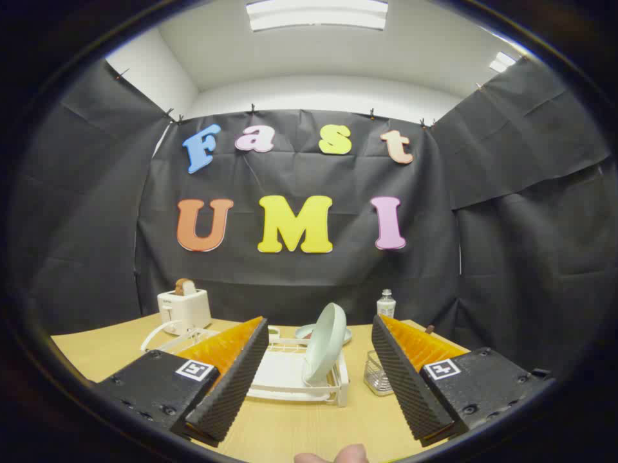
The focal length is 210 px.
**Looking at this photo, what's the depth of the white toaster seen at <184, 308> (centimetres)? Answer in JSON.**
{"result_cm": 52.9}

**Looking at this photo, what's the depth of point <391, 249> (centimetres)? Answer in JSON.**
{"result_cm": 97.2}

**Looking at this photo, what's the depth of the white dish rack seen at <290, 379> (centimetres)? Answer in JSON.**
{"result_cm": 34.1}

